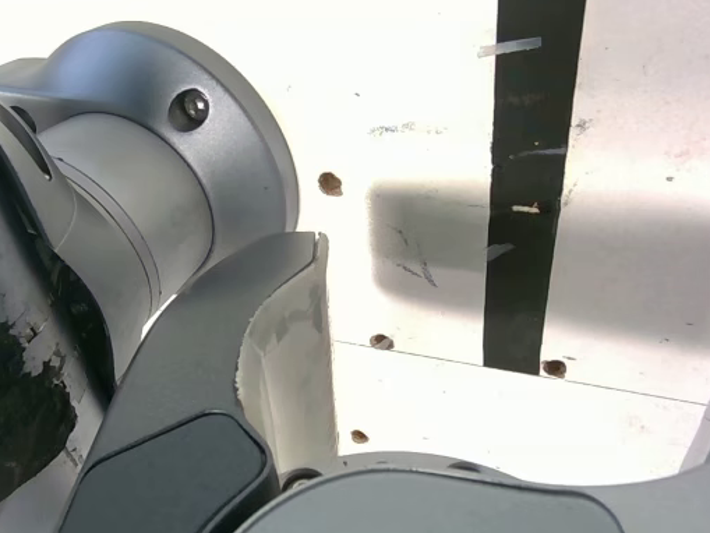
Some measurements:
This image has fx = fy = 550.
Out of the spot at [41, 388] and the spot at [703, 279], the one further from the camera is the spot at [703, 279].
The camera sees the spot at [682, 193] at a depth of 15.3 centimetres.
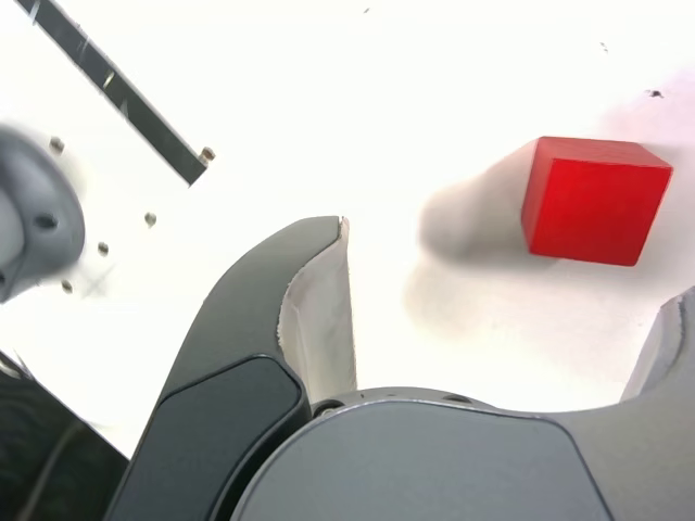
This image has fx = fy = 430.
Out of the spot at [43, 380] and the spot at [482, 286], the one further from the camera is the spot at [43, 380].
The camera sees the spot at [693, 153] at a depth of 17.6 centimetres.
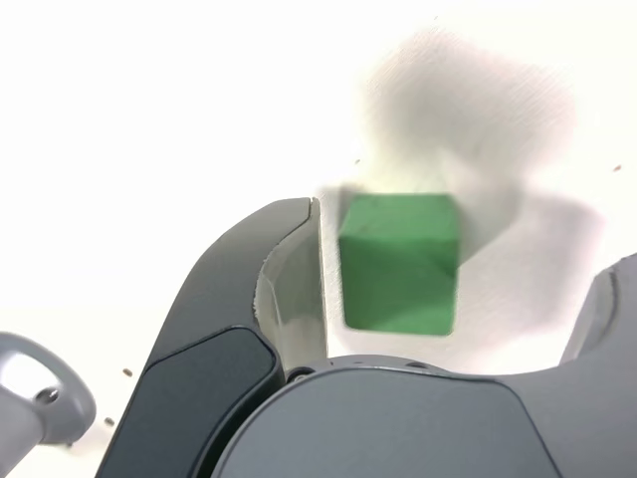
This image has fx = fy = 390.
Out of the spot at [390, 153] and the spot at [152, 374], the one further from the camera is the spot at [390, 153].
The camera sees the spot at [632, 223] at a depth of 14.3 centimetres.
